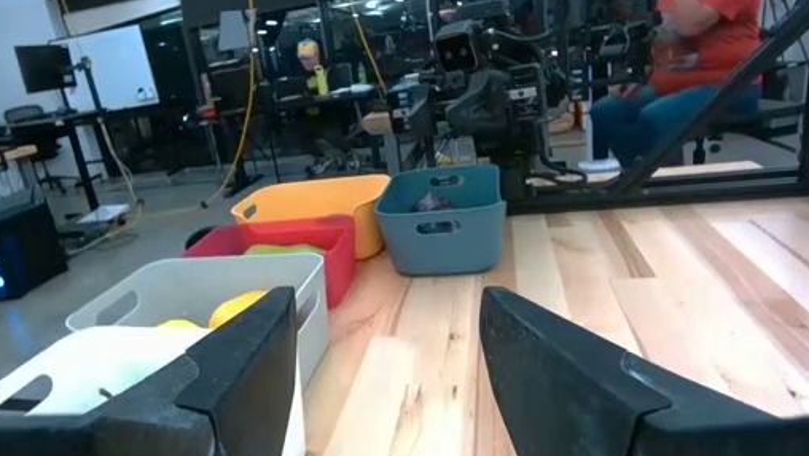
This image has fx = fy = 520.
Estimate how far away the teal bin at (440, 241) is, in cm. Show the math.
Real size ≈ 13.2 cm
Edges: (380, 225), (504, 216)
Apparent size = sqrt((504 - 380)^2 + (225 - 216)^2) = 124 px
Distance from the camera = focal length * real size / apparent size = 520 * 13.2 / 124 = 55.4 cm
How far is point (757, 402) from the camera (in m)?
0.326
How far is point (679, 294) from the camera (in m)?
0.461
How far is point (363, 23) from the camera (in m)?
3.697
